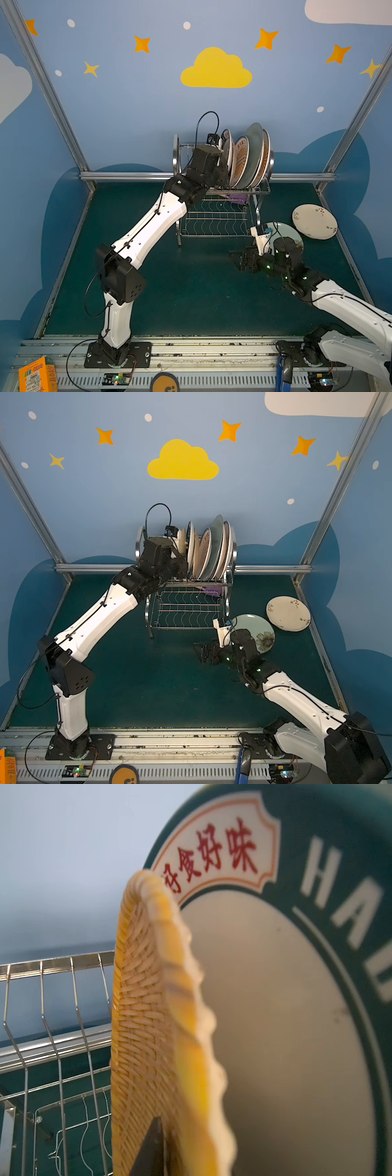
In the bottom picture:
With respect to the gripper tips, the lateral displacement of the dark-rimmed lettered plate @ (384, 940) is 47 mm to the right.
